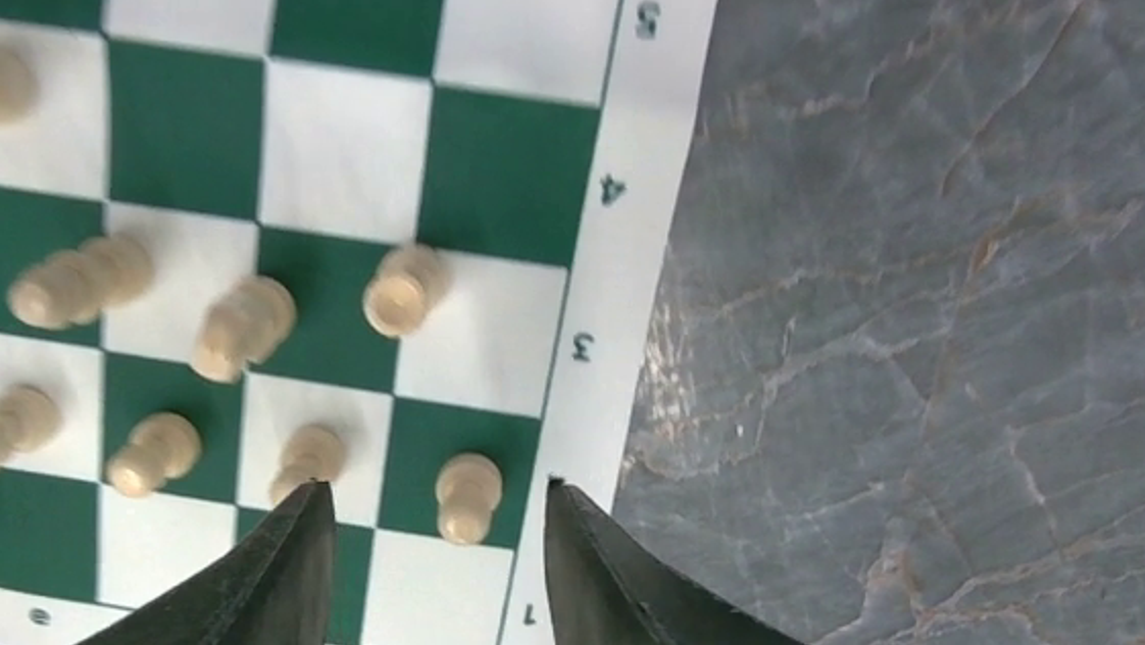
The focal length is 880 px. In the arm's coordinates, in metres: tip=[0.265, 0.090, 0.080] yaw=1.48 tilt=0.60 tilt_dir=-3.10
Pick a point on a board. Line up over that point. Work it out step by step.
Board: pixel (347, 82)
Going straight down, the gripper lands at: (466, 392)
Gap right in the image ≈ -0.026 m
Gap up in the image ≈ 0.072 m
Image right, in the arm's axes = (cos(yaw), sin(yaw)) = (cos(1.48), sin(1.48)) = (0.091, 0.996)
Image up, in the arm's axes = (-sin(yaw), cos(yaw)) = (-0.996, 0.091)
Move = gap right × image right + gap up × image up = -0.026 × (0.091, 0.996) + 0.072 × (-0.996, 0.091) = (-0.074, -0.019) m
Target = tip + move = (0.265, 0.090) + (-0.074, -0.019) = (0.191, 0.071) m
Length of the move = √((-0.074)² + (-0.019)²) = 0.076 m
Lined up before the move (within 0.02 m)? 0.076 ≥ 0.02, so no
